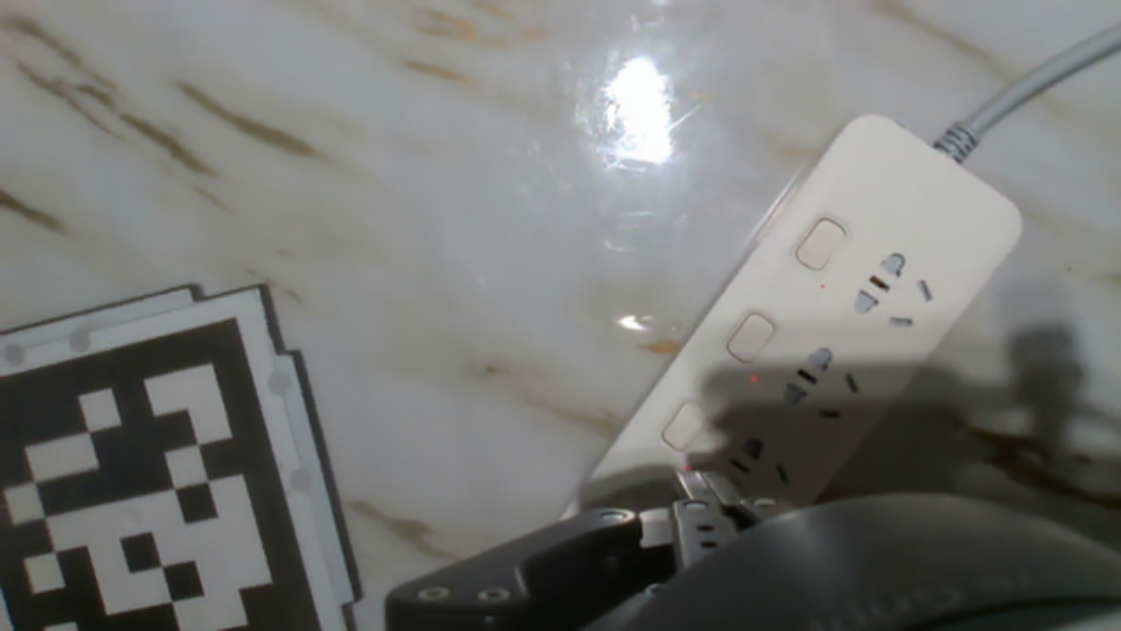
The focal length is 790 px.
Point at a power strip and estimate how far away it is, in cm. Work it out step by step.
Position in the image: (888, 235)
Opposite edges: (726, 289), (883, 409)
Span in the image = √((883 − 726)² + (409 − 289)²) = 198 px
Physical span ≈ 7.3 cm
Distance from the camera = focal length × physical span ÷ span in the image = 790 × 7.3 ÷ 198 = 29.1 cm
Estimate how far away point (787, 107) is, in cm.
31.3
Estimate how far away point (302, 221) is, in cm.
34.2
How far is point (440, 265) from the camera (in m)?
0.337
